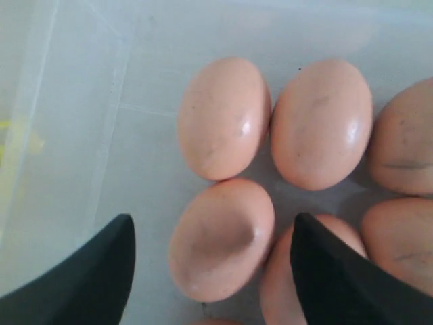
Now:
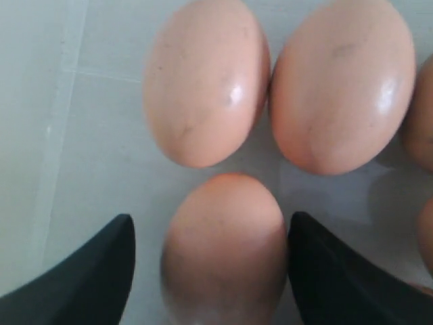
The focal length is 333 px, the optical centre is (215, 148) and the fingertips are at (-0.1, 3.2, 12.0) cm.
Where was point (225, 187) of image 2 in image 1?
[234, 190]
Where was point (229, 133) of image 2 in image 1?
[240, 156]
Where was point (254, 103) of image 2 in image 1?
[259, 135]
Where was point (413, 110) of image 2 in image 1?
[375, 143]
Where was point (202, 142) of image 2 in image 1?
[222, 159]
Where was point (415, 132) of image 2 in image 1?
[376, 159]
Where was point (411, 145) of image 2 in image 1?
[373, 169]
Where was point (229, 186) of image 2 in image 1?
[237, 189]
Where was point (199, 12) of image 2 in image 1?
[222, 68]
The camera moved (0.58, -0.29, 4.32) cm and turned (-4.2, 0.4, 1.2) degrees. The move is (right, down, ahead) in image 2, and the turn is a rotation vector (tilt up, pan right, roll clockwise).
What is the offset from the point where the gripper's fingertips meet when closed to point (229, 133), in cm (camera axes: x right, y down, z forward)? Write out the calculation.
Same point in image 1: (240, 156)
Lens distortion: small
Without the rotation = (240, 156) rotated by (4.2, -0.4, -1.2) degrees = (238, 131)
Disparity in x = 238 − 229 = 9 px, too small to triangulate
Depth ≈ 10.1 cm
Right of the camera = (x − centre x) × depth ÷ focal length = (229 − 215) × 10.1 ÷ 333 = 0.4 cm
Down from the camera = (y − centre y) × depth ÷ focal length = (133 − 148) × 10.1 ÷ 333 = -0.5 cm
Offset = (right, down, depth) − fingertips = (0.4, -0.5, 10.1) − (-0.1, 3.2, 12.0) = (0.5, -3.7, -1.9) cm
Is that point where the fingertips would close? no
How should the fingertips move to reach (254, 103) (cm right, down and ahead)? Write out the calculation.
Same point in image 1: (259, 135)
Lens distortion: small
Without the rotation = (259, 135) rotated by (4.2, -0.4, -1.2) degrees = (256, 110)
Disparity in y = 110 − 103 = 7 px, too small to triangulate
Depth ≈ 10.2 cm
Right of the camera = (x − centre x) × depth ÷ focal length = (254 − 215) × 10.2 ÷ 333 = 1.2 cm
Down from the camera = (y − centre y) × depth ÷ focal length = (103 − 148) × 10.2 ÷ 333 = -1.4 cm
Offset = (right, down, depth) − fingertips = (1.2, -1.4, 10.2) − (-0.1, 3.2, 12.0) = (1.3, -4.6, -1.8) cm
Is that point where the fingertips would close? no
